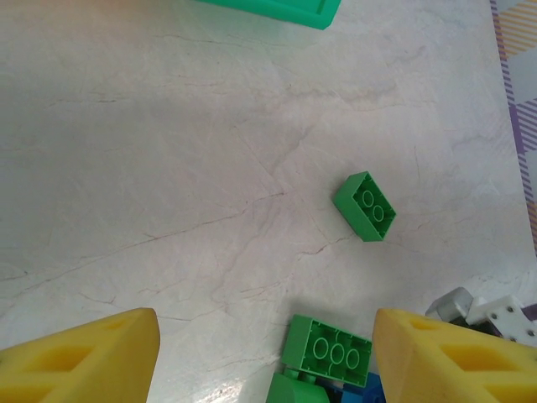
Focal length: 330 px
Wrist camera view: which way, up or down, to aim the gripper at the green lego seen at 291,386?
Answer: down
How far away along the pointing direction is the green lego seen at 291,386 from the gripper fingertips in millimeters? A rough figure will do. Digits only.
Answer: 61
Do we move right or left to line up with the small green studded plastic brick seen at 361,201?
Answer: right
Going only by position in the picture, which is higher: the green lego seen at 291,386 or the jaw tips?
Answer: the jaw tips
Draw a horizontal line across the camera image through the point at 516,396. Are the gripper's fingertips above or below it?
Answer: above
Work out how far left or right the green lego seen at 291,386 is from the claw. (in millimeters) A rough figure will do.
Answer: right: 16
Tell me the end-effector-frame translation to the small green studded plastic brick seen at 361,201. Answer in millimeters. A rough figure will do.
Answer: right: 76, down: 40, forward: 163
